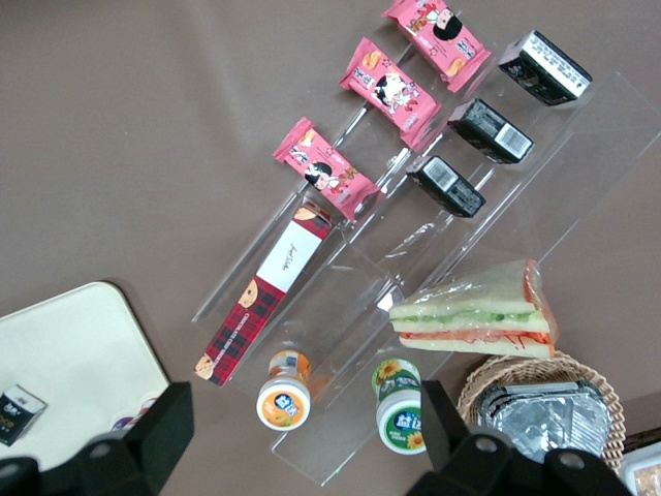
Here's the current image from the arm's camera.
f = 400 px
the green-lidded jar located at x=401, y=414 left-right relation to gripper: Right
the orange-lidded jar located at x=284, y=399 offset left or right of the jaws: 4.4 centimeters to the left
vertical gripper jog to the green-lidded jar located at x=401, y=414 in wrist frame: 11.4 centimeters down
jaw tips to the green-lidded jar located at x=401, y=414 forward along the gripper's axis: 17.5 centimeters
